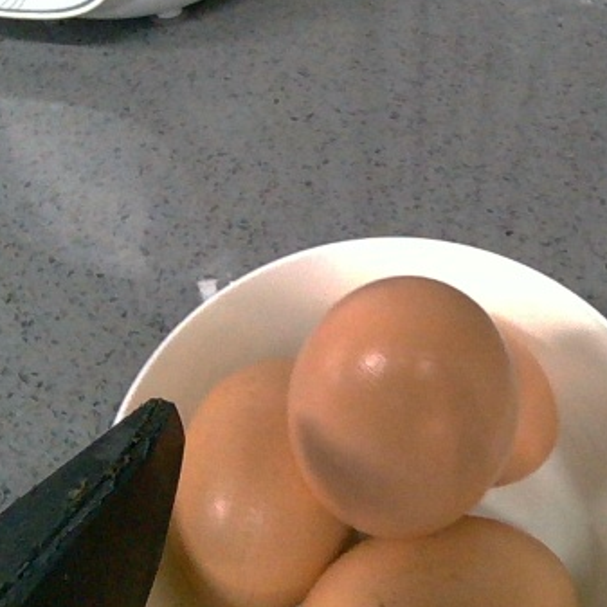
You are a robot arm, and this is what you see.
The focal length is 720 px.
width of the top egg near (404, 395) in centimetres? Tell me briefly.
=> Maybe 4.1 cm.
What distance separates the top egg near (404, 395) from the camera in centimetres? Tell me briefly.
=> 11.6 cm, roughly.
